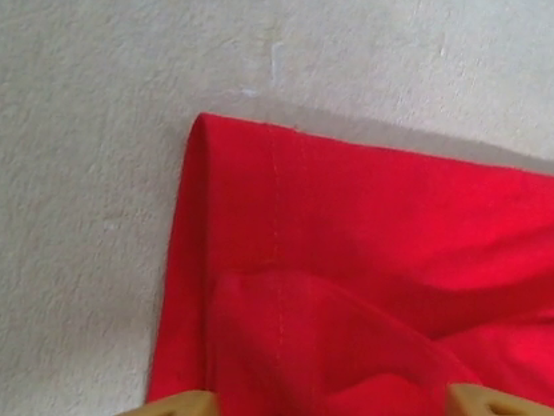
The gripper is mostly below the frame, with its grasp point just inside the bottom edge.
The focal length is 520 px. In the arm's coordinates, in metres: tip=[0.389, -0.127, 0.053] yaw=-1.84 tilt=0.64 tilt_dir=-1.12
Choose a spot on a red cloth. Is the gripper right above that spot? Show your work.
Red cloth: pixel (346, 278)
Where the gripper would land: (292, 385)
Error right in the image ≈ 0.018 m
Error up in the image ≈ 0.020 m
Image right, in the arm's axes = (cos(yaw), sin(yaw)) = (cos(-1.84), sin(-1.84)) = (-0.266, -0.964)
Image up, in the arm's axes = (-sin(yaw), cos(yaw)) = (0.964, -0.266)
Move = error right * image right + error up * image up = 0.018 * (-0.266, -0.964) + 0.020 * (0.964, -0.266) = (0.014, -0.023) m
Target = tip + move = (0.389, -0.127) + (0.014, -0.023) = (0.403, -0.150) m
Distance to move = sqrt(0.014^2 + (-0.023)^2) = 0.027 m
Lined up (within 0.02 m)? 0.027 >= 0.02, so no
